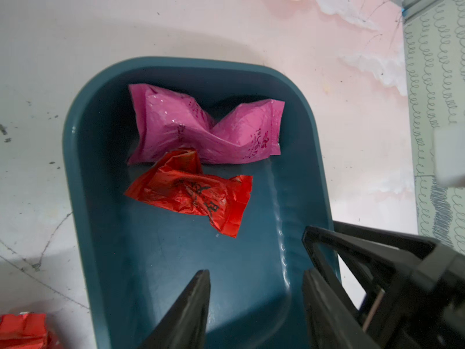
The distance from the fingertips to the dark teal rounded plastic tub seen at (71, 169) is 10 cm.
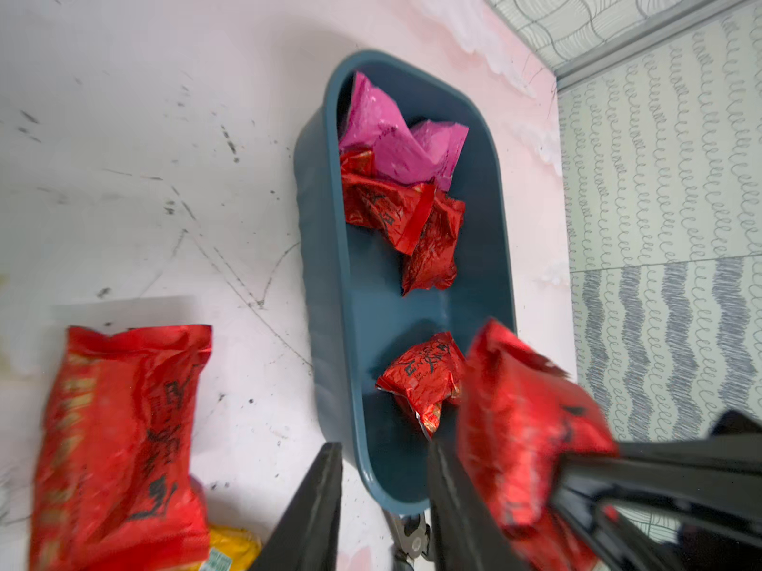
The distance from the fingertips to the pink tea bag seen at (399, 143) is 17 cm.
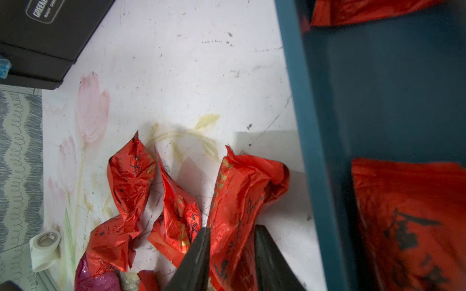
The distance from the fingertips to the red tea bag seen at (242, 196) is 2 cm.
